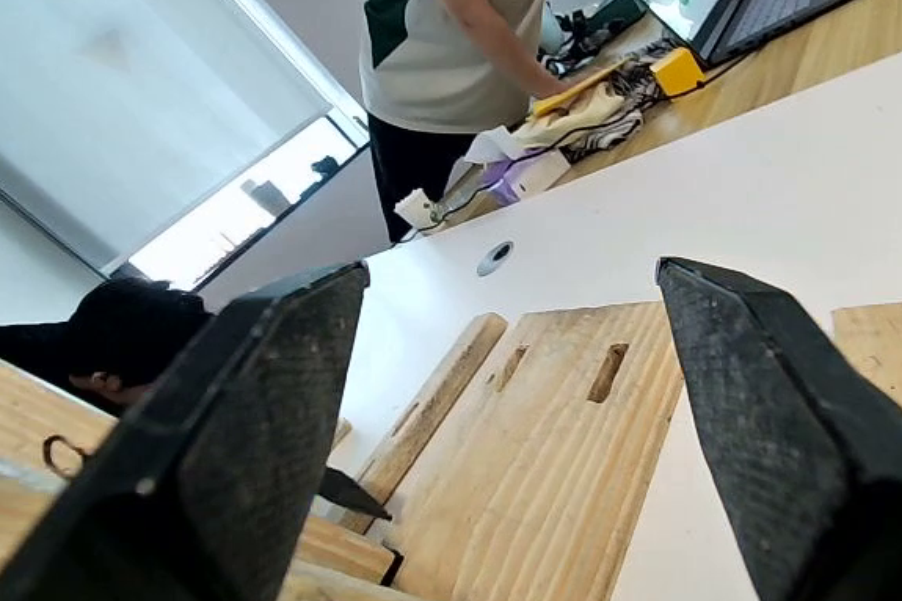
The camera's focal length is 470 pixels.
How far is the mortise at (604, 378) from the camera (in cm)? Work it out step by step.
Real span ~ 3.5 cm
Opposite edges: (595, 402), (619, 344)
Span in the image = sqrt((619 - 595)**2 + (402 - 344)**2) = 63 px
Distance = focal length * real span / span in the image = 470 * 3.5 / 63 = 26.1 cm
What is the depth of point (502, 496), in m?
0.230
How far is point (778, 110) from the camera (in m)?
0.393
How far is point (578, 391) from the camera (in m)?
0.251
